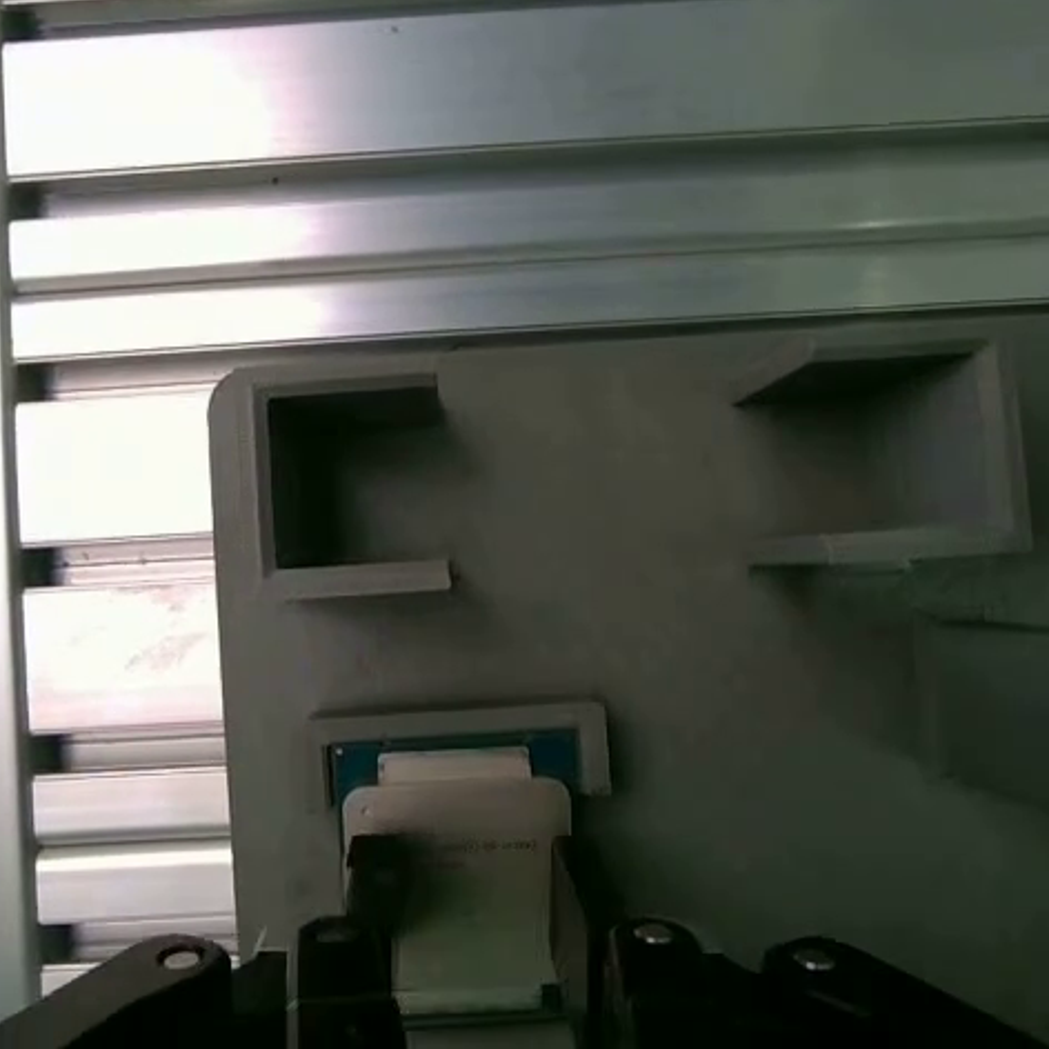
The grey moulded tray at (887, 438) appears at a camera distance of 17cm.
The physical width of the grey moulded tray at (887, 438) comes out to 5cm.
